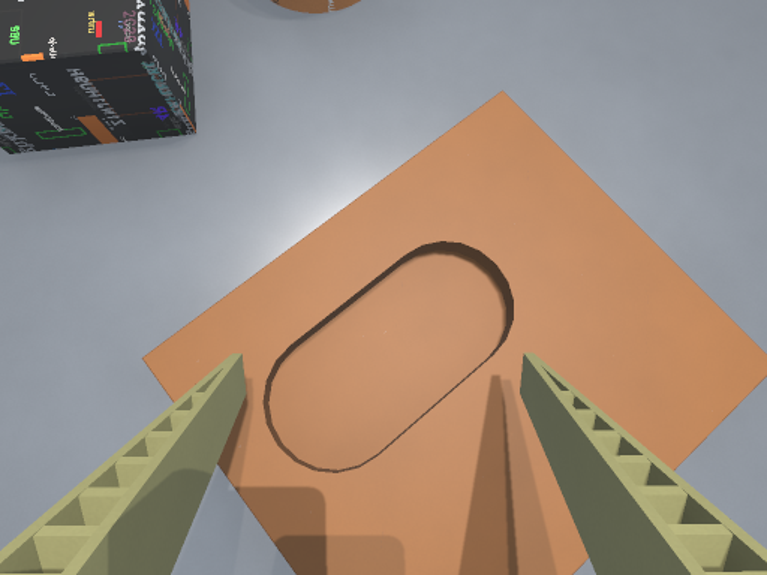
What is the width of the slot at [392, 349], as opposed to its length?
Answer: 5 centimetres
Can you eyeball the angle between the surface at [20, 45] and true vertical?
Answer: 90°
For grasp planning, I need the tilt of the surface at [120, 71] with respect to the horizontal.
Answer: 90°
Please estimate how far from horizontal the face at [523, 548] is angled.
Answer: 0°
